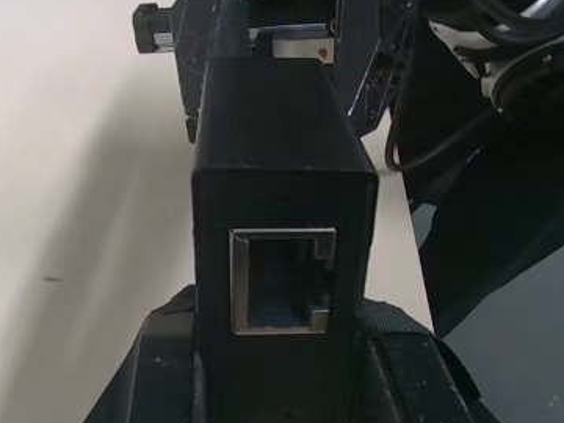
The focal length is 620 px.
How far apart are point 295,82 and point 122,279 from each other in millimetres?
156

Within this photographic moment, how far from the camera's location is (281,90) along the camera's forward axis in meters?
0.096

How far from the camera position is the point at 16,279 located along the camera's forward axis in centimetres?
21.1

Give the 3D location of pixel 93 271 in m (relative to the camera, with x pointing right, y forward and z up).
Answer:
(-0.073, 0.231, -0.023)

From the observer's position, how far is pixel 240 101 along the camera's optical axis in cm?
9.2

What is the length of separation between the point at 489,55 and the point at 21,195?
25.9 cm

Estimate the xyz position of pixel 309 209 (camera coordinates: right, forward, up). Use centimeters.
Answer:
(0.3, 7.3, 0.0)

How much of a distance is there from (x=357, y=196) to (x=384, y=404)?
24 millimetres

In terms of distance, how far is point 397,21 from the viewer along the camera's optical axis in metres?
0.142

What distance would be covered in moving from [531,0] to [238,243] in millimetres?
283

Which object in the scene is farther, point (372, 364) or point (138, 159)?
point (138, 159)

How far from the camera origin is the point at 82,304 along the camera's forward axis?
0.216m

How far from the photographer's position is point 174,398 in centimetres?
6.6

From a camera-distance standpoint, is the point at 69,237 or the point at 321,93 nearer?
the point at 321,93

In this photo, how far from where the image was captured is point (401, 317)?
84 mm

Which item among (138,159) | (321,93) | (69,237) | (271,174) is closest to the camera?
(271,174)

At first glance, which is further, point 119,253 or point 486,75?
point 486,75

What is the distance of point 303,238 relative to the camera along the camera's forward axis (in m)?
0.074

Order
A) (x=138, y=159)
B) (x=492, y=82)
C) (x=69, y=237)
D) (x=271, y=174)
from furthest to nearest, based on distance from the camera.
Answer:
(x=492, y=82)
(x=138, y=159)
(x=69, y=237)
(x=271, y=174)

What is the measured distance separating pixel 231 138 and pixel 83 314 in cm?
15.5

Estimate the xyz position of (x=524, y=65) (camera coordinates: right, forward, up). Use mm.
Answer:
(128, 351, 78)

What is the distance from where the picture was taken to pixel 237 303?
7.5cm

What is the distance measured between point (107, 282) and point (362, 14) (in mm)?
140
